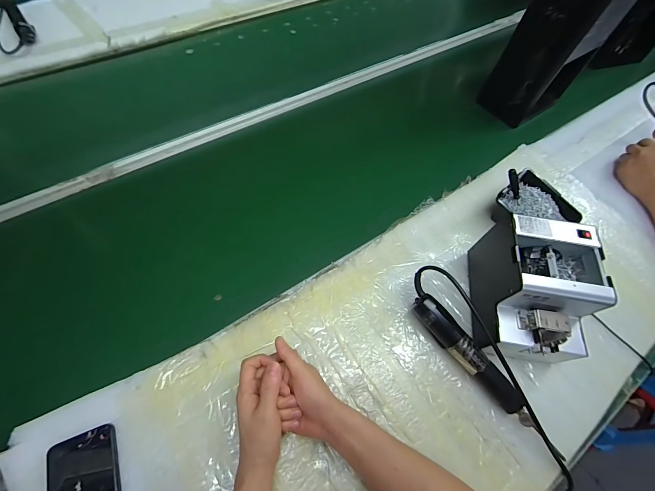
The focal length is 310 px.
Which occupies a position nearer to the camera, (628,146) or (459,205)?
(459,205)

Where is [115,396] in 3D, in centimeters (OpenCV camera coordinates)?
(-29.5, 21.0, 43.5)

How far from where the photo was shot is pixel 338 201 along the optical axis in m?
0.790

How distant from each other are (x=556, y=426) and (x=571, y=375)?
0.286 ft

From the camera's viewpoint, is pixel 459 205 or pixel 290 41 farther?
pixel 290 41

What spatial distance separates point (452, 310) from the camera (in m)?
0.536

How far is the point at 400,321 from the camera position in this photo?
0.521 meters

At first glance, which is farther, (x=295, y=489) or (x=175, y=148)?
(x=175, y=148)

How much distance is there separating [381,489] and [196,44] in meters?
1.129

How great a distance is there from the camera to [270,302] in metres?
0.532

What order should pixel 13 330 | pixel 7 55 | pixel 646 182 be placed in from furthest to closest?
pixel 7 55 > pixel 646 182 > pixel 13 330

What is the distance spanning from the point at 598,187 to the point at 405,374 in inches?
24.61

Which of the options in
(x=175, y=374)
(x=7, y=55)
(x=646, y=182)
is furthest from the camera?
(x=7, y=55)

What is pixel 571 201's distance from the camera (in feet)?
2.233

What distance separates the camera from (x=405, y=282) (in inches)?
21.77

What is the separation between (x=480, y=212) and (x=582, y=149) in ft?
1.159

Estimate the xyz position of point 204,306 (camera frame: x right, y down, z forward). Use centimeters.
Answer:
(-29.6, 14.7, 75.5)

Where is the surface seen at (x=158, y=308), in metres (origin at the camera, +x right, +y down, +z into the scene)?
(-0.376, 0.139, 0.698)

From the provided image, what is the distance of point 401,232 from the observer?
23.62 inches

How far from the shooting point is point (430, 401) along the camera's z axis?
464mm

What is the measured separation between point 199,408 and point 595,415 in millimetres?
587

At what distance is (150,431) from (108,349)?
0.934ft

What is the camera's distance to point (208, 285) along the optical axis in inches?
29.98
